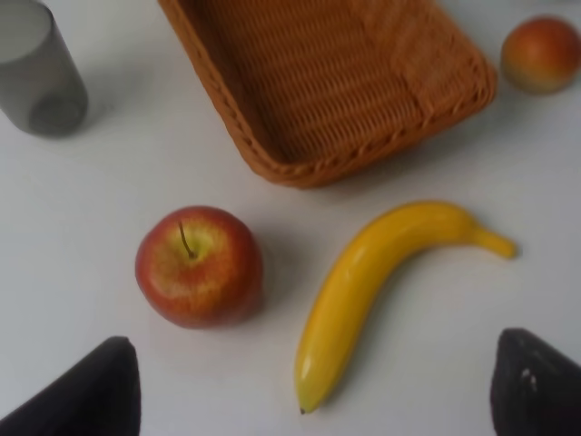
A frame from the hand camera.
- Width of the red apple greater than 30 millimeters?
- yes
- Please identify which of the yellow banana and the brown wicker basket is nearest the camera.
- the yellow banana
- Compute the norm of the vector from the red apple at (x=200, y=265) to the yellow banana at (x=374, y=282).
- 122 millimeters
